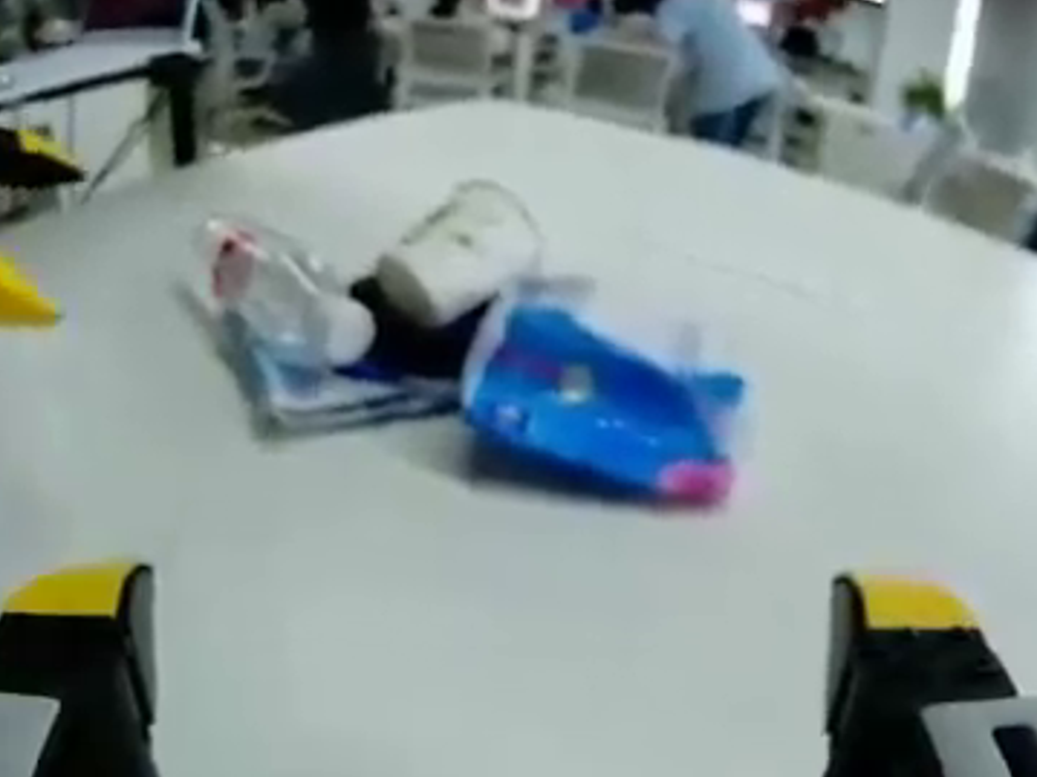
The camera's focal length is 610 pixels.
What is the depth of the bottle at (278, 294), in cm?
34.3
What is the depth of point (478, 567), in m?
0.23
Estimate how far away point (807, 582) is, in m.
0.22
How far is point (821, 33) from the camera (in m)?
4.56
